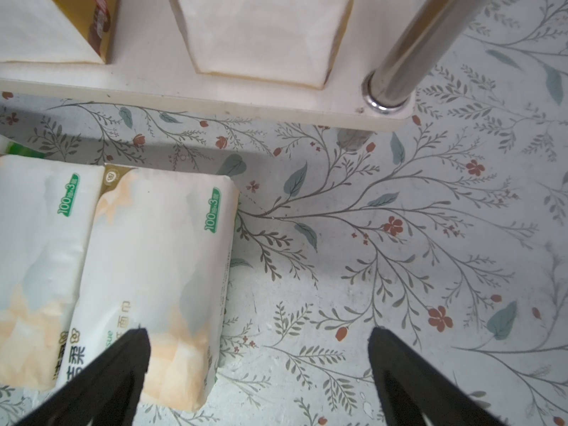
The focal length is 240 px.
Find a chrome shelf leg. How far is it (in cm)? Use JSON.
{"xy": [410, 55], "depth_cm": 11.9}
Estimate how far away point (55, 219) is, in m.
0.16
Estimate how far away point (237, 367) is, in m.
0.19
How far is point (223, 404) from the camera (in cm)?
18.7
